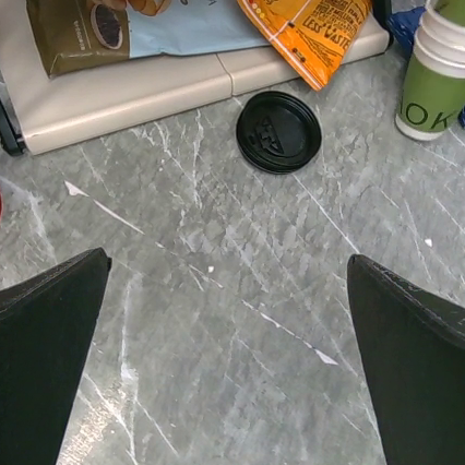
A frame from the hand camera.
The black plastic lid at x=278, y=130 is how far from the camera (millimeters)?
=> 473 mm
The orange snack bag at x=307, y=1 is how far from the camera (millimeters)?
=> 512 mm
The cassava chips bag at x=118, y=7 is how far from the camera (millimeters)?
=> 457 mm
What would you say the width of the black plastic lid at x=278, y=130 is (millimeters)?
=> 92 mm
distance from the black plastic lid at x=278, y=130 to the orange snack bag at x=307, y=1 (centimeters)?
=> 17.2 cm
